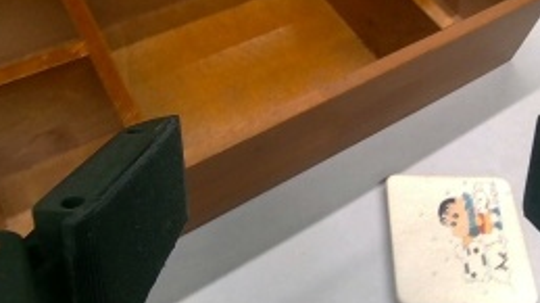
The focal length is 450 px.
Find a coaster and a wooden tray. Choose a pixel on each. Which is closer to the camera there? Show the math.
Coaster: pixel (461, 258), depth: about 18.4 cm
Wooden tray: pixel (280, 13), depth: about 25.2 cm
Comparison: 18.4 < 25.2
Closer: coaster
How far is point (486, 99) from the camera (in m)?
0.237
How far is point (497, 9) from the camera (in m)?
0.199
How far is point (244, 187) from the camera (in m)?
0.181
